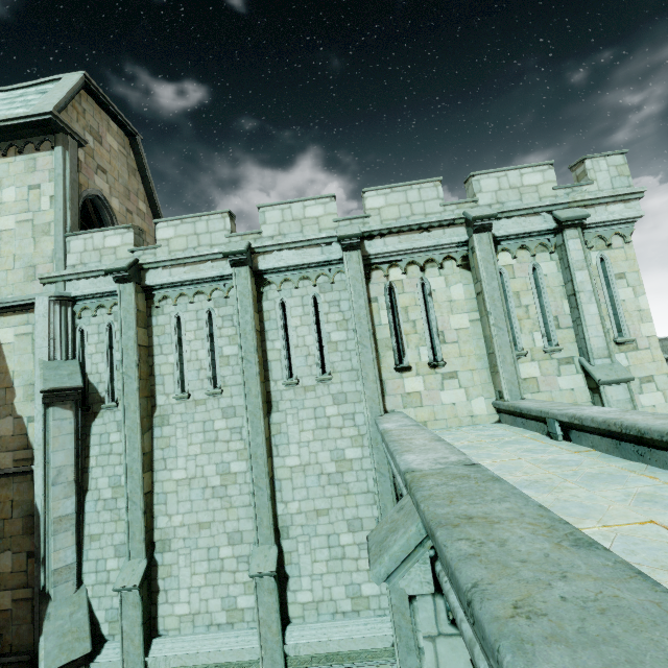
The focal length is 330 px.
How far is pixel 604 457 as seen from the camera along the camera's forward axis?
5.05 m

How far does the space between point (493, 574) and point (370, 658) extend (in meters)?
8.97

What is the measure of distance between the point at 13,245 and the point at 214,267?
6563 millimetres

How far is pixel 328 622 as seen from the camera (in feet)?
27.0

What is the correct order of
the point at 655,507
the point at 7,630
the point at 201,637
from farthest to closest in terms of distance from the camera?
the point at 7,630 > the point at 201,637 > the point at 655,507

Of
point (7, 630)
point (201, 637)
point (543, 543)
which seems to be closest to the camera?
point (543, 543)

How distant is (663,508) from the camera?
330cm

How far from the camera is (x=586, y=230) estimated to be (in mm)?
9609

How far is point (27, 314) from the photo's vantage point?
1013 centimetres

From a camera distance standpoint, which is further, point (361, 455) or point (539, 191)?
point (539, 191)

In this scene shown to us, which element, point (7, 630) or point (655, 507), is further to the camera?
point (7, 630)

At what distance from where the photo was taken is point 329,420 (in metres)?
9.34

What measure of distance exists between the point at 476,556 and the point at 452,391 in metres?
7.88

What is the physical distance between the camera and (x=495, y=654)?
126cm

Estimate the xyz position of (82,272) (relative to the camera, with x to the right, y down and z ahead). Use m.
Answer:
(-7.56, -1.84, 10.06)

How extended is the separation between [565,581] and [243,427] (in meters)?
8.81

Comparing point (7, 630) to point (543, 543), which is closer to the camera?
point (543, 543)

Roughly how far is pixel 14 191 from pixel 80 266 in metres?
3.59

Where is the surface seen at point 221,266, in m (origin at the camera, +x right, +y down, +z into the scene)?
(-3.34, -2.01, 9.95)

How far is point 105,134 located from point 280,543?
53.4 ft

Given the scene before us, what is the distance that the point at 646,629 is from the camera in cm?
123

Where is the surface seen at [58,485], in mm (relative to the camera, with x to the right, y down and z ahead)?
(-7289, 4025, 8852)

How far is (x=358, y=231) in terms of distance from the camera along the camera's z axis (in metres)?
9.06
